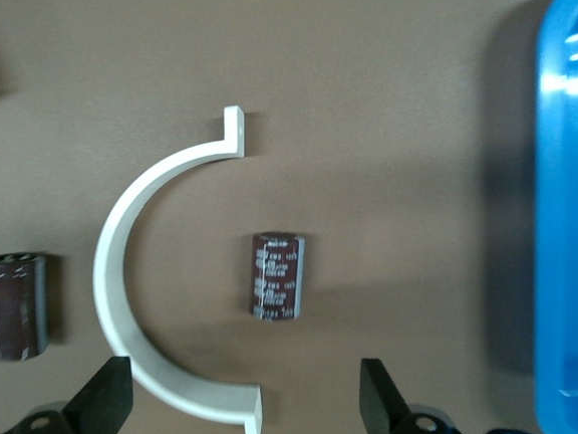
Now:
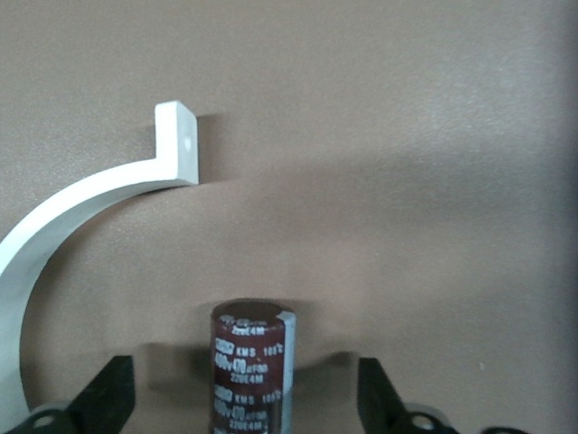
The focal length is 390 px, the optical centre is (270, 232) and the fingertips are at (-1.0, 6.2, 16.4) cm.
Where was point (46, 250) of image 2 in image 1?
[146, 198]
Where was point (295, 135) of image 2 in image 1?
[306, 126]
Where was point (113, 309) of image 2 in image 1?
[185, 238]
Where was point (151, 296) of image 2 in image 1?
[210, 229]
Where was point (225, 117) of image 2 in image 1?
[262, 114]
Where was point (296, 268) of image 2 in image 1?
[305, 212]
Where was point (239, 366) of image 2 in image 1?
[271, 265]
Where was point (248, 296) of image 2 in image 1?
[274, 230]
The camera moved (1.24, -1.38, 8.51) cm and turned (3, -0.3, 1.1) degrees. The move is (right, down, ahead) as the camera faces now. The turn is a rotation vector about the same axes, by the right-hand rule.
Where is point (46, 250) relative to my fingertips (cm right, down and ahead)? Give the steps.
Same point in image 1: (146, 198)
Lens distortion: small
Corrected for the turn = (146, 198) rotated by (-3, 0.3, -1.1) degrees = (148, 221)
Parallax in x = 148 - 46 = 102 px
Pixels from centre = 148 - 270 = -122 px
Depth = (focal length × move right - pixels from centre × move ahead) / parallax = (390 × 1.24 - (-122) × 8.51) / 102 = (483.6 - (-1038.22)) / 102 = 1521.82 / 102 = 14.9 cm
Right of the camera = (x - centre x) × depth / focal length = (46 - 270) × 14.9 / 390 = -8.6 cm
Down from the camera = (y - centre y) × depth / focal length = (250 - 232) × 14.9 / 390 = 0.7 cm
Offset = (right, down, depth) - fingertips = (-8.6, 0.7, 14.9) - (-1.0, 6.2, 16.4) = (-7.6, -5.5, -1.5) cm
Between the fingers? no
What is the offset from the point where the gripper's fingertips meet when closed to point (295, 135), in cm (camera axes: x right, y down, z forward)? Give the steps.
Same point in image 1: (306, 126)
Lens distortion: small
Corrected for the turn = (306, 126) rotated by (-3, 0.3, -1.1) degrees = (306, 147)
Parallax in y = 147 - 135 = 12 px
Pixels from centre = 147 - 232 = -85 px
Depth = (focal length × move down - pixels from centre × move ahead) / parallax = (390 × (-1.38) - (-85) × 8.51) / 12 = (-538.2 - (-723.35)) / 12 = 185.15 / 12 = 15.4 cm
Right of the camera = (x - centre x) × depth / focal length = (295 - 270) × 15.4 / 390 = 1.0 cm
Down from the camera = (y - centre y) × depth / focal length = (135 - 232) × 15.4 / 390 = -3.8 cm
Offset = (right, down, depth) - fingertips = (1.0, -3.8, 15.4) - (-1.0, 6.2, 16.4) = (2.0, -10.0, -1.0) cm
Between the fingers? no
